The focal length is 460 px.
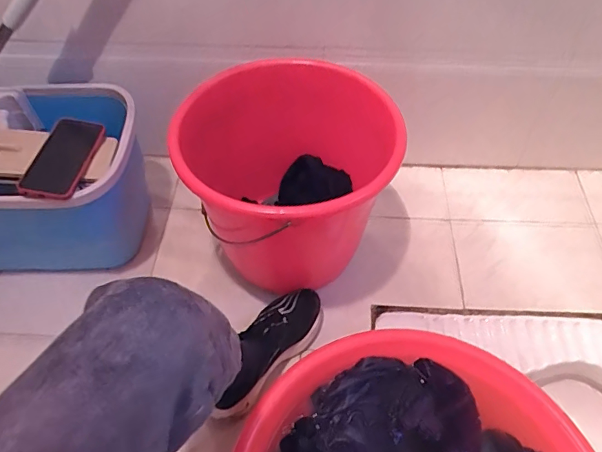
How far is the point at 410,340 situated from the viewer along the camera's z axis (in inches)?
27.28

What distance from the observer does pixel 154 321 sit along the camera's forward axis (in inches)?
13.41

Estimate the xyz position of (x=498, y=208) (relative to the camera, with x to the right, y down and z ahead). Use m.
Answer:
(0.442, -0.038, 1.031)

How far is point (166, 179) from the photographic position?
1.07 meters

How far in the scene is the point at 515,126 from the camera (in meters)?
1.02

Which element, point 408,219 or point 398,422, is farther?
point 408,219

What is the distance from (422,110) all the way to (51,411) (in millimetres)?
881

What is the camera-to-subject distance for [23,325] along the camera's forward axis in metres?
0.88

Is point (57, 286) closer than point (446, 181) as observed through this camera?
Yes

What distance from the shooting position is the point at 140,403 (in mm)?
325

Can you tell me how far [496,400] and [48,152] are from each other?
2.738 ft

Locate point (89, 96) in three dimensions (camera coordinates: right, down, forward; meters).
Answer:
(-0.406, -0.248, 0.887)

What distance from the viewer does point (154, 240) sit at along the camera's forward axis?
105.0 cm

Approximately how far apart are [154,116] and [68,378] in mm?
846

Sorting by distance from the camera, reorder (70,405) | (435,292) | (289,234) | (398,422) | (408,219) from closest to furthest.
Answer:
(70,405) < (398,422) < (289,234) < (435,292) < (408,219)

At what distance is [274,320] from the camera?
78.1 centimetres

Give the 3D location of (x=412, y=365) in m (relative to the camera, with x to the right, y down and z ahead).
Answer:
(0.167, 0.209, 0.694)

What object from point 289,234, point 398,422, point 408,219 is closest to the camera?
point 398,422

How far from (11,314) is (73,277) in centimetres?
12.8

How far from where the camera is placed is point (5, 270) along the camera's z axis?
3.069 feet

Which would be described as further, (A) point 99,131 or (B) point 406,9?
(B) point 406,9

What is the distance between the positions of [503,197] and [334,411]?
25.79 inches

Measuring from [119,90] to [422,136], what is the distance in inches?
25.13
